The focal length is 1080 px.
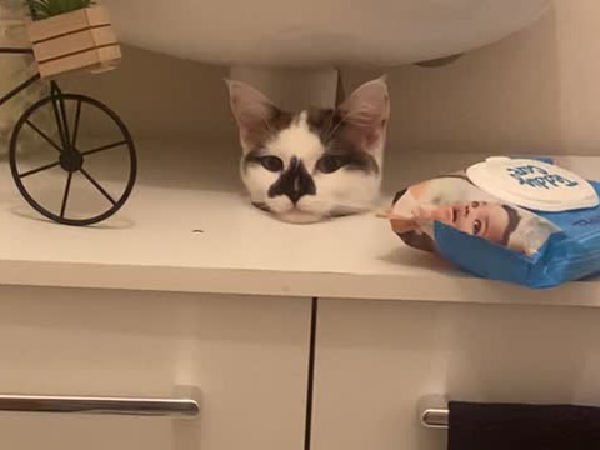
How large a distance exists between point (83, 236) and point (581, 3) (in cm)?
66

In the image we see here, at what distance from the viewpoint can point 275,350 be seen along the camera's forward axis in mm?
825

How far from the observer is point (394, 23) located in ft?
2.83

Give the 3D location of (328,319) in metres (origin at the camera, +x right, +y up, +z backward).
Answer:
(0.02, -0.07, -0.81)

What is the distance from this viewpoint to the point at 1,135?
1.04 meters

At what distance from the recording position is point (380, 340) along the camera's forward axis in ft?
2.70

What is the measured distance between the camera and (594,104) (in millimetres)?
1250

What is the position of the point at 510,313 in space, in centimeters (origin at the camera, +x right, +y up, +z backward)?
(16, -7, -83)

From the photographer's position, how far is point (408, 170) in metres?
1.12

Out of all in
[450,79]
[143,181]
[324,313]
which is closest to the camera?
[324,313]

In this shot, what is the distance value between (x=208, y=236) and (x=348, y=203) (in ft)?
0.43

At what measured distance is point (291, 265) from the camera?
80cm

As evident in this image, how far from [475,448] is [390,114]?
1.71ft

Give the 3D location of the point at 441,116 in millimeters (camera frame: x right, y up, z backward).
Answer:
(165, 126, -1254)

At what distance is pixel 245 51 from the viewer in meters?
0.91

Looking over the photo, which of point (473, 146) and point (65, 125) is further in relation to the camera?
point (473, 146)

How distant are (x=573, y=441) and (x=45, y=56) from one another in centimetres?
50

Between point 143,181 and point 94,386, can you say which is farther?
point 143,181

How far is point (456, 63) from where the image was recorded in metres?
1.24

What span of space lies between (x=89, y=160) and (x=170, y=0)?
0.27m

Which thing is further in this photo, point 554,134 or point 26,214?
point 554,134

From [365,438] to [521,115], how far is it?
544 mm

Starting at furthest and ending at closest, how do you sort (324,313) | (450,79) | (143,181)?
(450,79) → (143,181) → (324,313)
